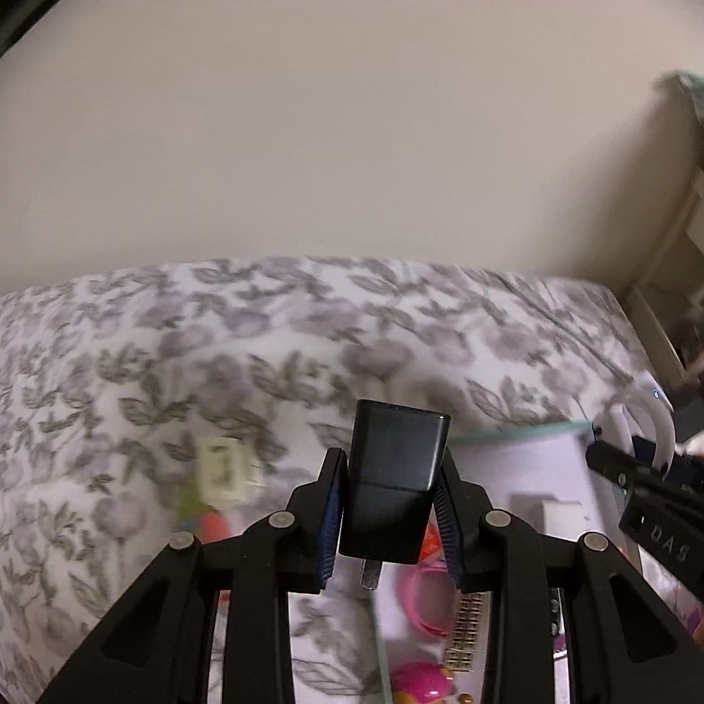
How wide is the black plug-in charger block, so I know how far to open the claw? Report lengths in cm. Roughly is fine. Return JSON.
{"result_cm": 3}

